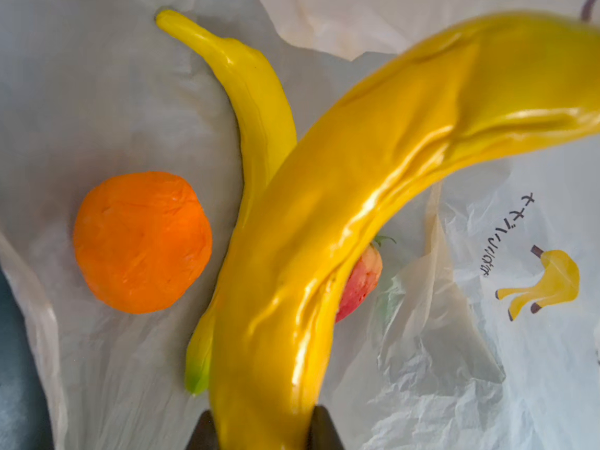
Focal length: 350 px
Q: What distance separates point 231,43 from the camera? Roughly is fine.
A: 0.18 meters
Q: Is the gap between the camera and point 525,95 smaller than 0.04 meters?
A: no
Q: Please compute the straight-line distance between point 173,345 and point 231,43. Roughly is fine.
A: 0.15 meters
